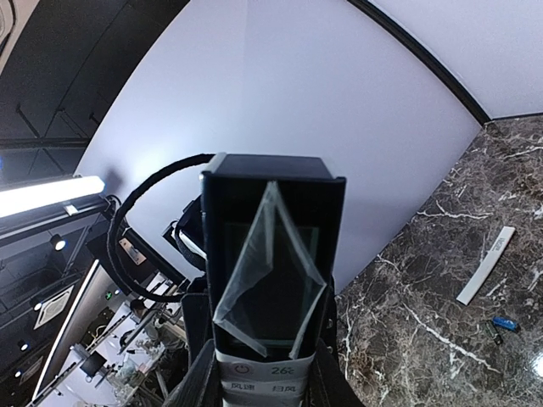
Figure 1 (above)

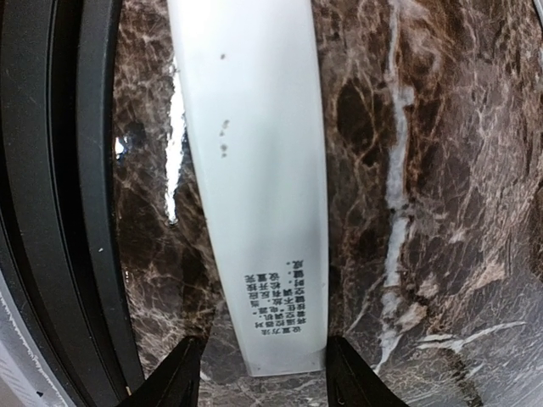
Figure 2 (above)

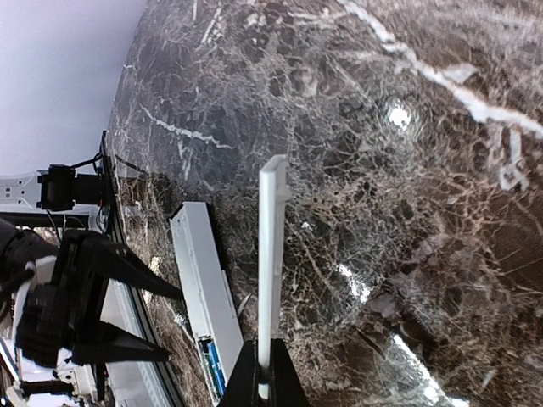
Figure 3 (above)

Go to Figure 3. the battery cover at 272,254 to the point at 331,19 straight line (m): 0.129
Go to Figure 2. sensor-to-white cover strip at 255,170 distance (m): 0.063
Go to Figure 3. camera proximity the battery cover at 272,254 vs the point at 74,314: battery cover at 272,254
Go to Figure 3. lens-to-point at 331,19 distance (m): 0.131
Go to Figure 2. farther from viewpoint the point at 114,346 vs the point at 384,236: point at 114,346
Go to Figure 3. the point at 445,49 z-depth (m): 0.087
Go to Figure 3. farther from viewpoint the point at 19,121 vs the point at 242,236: point at 19,121
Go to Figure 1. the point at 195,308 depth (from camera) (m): 0.165
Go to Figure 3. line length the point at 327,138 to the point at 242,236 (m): 0.083
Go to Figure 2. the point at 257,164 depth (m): 0.062
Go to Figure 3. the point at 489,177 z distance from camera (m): 0.078
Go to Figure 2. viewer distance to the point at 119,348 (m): 0.096
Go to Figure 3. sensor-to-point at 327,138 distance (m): 0.133
